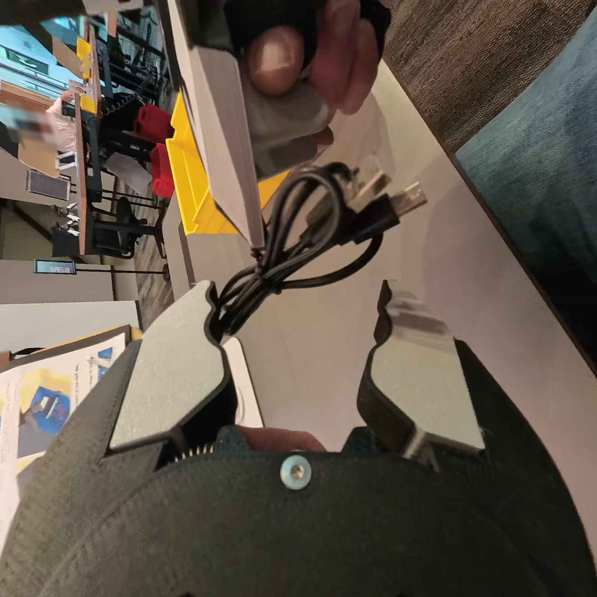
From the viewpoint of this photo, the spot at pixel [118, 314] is 4.303 m away.
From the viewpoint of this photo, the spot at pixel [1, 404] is 0.402 m away.
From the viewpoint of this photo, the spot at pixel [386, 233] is 0.255 m away.
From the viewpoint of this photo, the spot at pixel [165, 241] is 0.843 m away.
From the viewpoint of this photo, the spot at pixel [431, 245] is 0.224 m away.
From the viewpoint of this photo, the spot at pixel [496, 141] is 0.238 m away.
